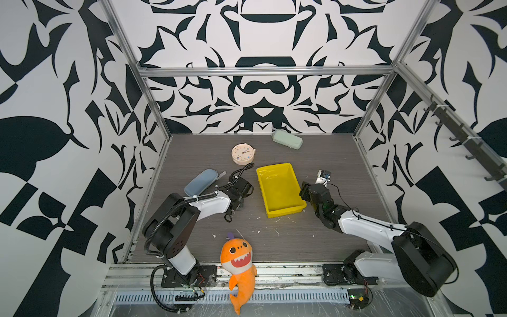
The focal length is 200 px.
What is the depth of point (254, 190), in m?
0.79
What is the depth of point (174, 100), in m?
1.10
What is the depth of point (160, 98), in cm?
108.0
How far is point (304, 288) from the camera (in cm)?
73.4
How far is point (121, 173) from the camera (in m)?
0.87
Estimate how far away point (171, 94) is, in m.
1.07
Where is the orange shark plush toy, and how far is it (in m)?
(236, 255), 0.719 m
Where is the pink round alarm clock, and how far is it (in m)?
(243, 154), 1.107 m
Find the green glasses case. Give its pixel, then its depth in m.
(294, 142), 1.168 m
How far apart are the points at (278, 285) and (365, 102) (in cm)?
101.0
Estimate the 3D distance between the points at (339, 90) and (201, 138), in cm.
84.7
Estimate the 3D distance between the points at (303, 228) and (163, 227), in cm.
60.9
